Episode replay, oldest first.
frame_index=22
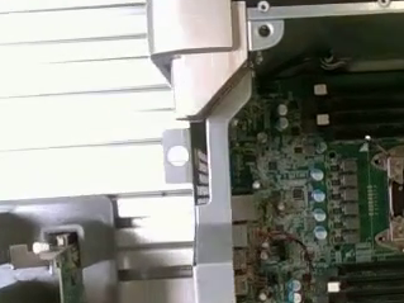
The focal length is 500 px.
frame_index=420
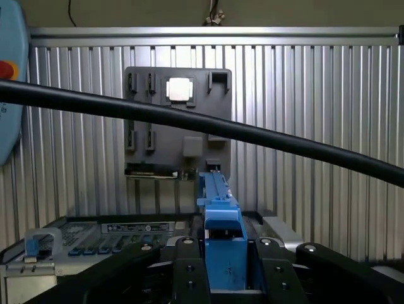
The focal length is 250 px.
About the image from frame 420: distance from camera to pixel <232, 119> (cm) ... 50
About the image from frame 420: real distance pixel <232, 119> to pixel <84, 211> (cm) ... 35
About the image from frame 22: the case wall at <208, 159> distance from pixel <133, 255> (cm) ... 18
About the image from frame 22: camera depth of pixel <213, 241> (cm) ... 22
